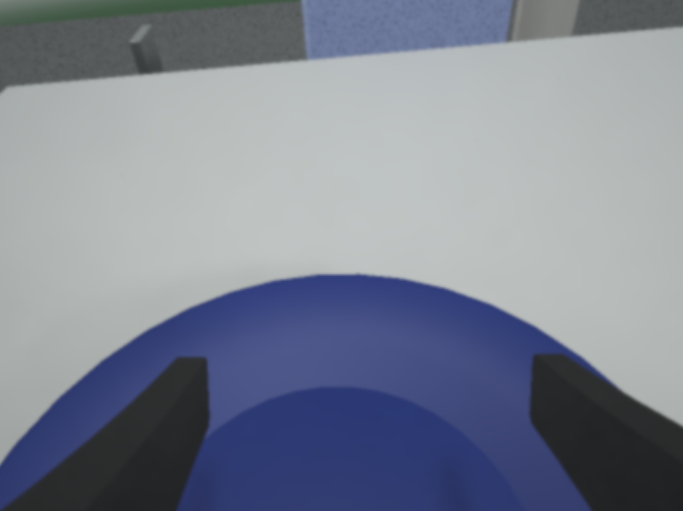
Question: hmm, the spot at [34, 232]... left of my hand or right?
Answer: Left.

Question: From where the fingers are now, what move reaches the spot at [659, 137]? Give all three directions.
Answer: Right by 0.238 m, then up by 0.067 m, then forward by 0.265 m.

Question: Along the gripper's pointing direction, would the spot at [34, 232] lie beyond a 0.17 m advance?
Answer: Yes.

